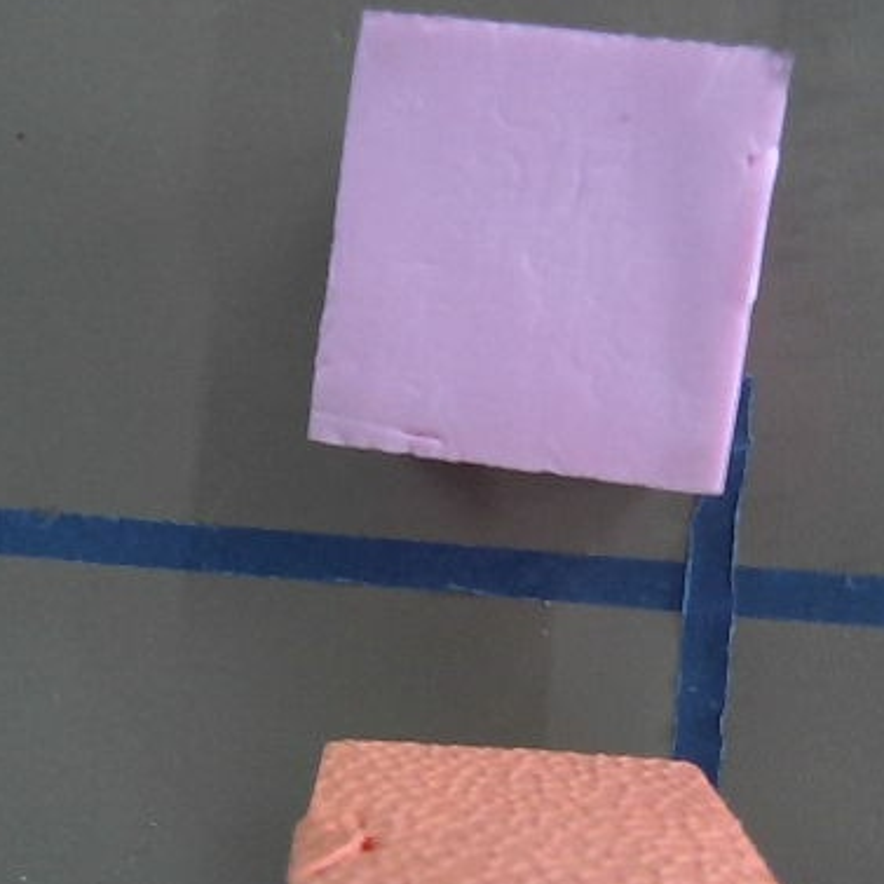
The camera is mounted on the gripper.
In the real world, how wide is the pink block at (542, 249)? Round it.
6 cm
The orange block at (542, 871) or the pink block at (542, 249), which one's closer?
The orange block
